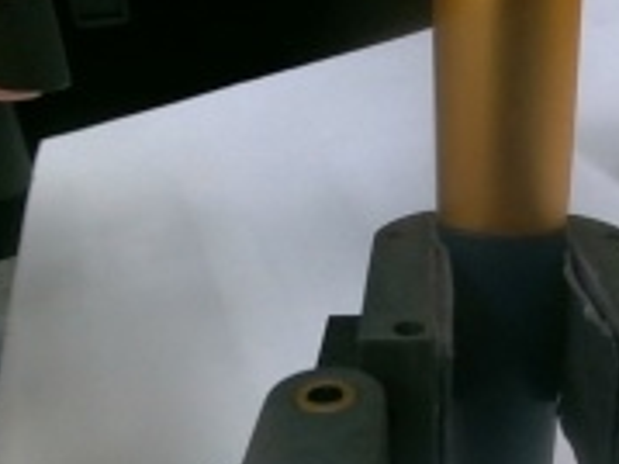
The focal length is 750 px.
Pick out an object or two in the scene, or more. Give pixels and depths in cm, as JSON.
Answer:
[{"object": "gold ferrule", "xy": [503, 25], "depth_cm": 6.7}]

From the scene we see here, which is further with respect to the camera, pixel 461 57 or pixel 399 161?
pixel 399 161

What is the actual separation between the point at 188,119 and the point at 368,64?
11.8 cm

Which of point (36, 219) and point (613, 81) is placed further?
point (36, 219)

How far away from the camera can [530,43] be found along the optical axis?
0.068m

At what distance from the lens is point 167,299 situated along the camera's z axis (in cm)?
32.9

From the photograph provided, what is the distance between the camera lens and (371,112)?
1.390 feet

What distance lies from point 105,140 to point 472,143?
1.455ft

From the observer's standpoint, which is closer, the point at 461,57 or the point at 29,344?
the point at 461,57

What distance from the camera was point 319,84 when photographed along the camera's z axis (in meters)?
0.476

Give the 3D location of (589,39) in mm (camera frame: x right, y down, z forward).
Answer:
(169, -116, 432)

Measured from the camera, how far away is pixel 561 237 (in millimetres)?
80

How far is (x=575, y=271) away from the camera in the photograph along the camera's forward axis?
82 millimetres

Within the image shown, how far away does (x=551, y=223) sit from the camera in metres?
0.077

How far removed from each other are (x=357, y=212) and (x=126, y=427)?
134 millimetres

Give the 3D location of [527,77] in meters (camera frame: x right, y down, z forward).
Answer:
(0.021, -0.015, 0.069)

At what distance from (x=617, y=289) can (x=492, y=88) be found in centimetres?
2.5

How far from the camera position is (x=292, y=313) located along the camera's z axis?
11.75 inches
